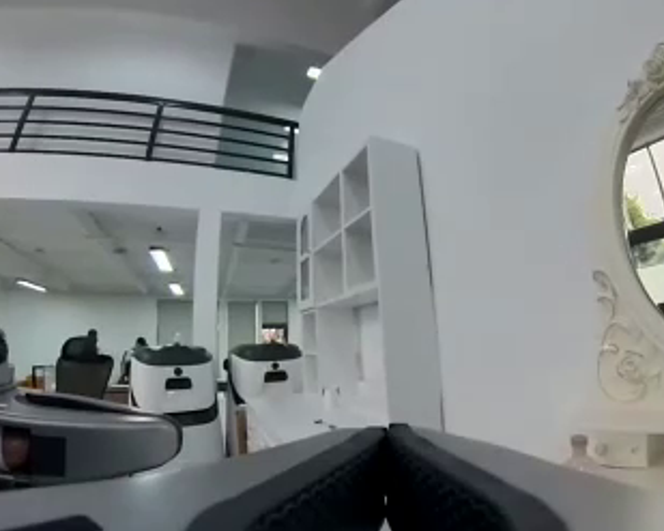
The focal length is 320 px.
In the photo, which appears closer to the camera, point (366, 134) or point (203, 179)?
point (366, 134)

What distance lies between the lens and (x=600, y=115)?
1.991ft

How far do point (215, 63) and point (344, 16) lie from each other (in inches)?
81.83

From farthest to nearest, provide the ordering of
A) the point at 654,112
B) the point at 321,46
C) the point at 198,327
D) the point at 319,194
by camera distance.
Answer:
the point at 321,46 → the point at 198,327 → the point at 319,194 → the point at 654,112

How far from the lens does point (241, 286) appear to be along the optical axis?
19.878 ft

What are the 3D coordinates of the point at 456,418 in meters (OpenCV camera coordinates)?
(0.433, 0.554, 1.046)

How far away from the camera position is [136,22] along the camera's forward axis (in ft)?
12.325

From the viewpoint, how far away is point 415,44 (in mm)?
1443

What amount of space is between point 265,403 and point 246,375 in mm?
412

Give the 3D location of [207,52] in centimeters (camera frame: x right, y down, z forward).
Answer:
(-189.1, -304.5, 421.0)

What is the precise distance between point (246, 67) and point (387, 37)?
3.695 metres

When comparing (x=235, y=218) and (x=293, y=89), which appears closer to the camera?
(x=235, y=218)

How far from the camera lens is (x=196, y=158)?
3407 millimetres

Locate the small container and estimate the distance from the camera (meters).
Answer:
[579,452], 0.395 meters

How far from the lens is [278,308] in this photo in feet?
22.929

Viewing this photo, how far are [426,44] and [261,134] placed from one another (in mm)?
2666

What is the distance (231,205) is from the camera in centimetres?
322.1

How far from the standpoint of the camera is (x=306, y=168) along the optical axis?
3.109 meters
